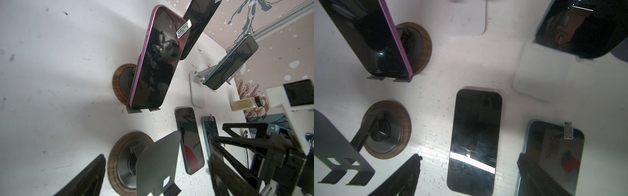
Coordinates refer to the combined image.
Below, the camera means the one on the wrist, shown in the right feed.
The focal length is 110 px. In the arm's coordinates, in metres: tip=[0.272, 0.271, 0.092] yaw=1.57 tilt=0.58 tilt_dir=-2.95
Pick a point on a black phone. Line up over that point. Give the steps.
Black phone: pixel (475, 139)
Where the gripper would land: (476, 138)
Error right in the image: about -0.002 m
Error up in the image: about -0.002 m
Image right, in the arm's axes = (cos(yaw), sin(yaw)) = (cos(1.57), sin(1.57)) = (0.001, 1.000)
Image up, in the arm's axes = (-sin(yaw), cos(yaw)) = (-1.000, 0.001)
Move = error right * image right + error up * image up = -0.002 * (0.001, 1.000) + (-0.002) * (-1.000, 0.001) = (0.002, -0.002) m
Target = tip + move = (0.272, 0.271) + (0.002, -0.002) = (0.274, 0.269) m
Length of the move = sqrt(0.002^2 + (-0.002)^2) = 0.003 m
Already lined up (within 0.02 m)? 0.003 < 0.02, so yes
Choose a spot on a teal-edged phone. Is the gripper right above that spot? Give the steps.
Teal-edged phone: pixel (555, 149)
Where the gripper would land: (476, 138)
Error right in the image: about 0.109 m
Error up in the image: about -0.010 m
Image right, in the arm's axes = (cos(yaw), sin(yaw)) = (cos(1.57), sin(1.57)) = (0.001, 1.000)
Image up, in the arm's axes = (-sin(yaw), cos(yaw)) = (-1.000, 0.001)
Move = error right * image right + error up * image up = 0.109 * (0.001, 1.000) + (-0.010) * (-1.000, 0.001) = (0.010, 0.109) m
Target = tip + move = (0.272, 0.271) + (0.010, 0.109) = (0.282, 0.380) m
Length of the move = sqrt(0.010^2 + 0.109^2) = 0.109 m
Lined up (within 0.02 m)? 0.109 >= 0.02, so no
